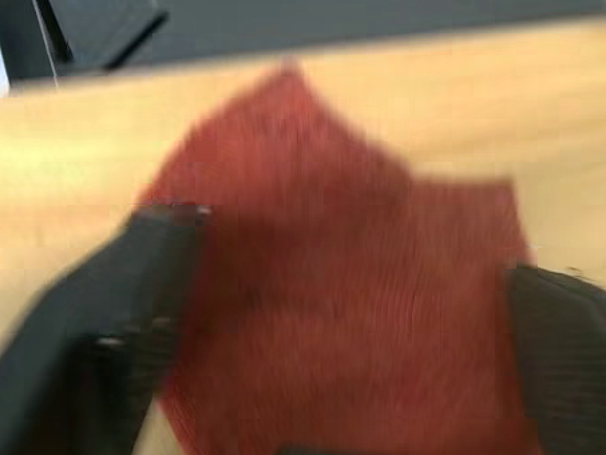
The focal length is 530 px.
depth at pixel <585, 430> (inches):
3.0
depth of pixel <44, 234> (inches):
4.4
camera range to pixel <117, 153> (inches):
4.6
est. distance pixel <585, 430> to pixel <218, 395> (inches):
2.3
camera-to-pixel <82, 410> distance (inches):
2.6
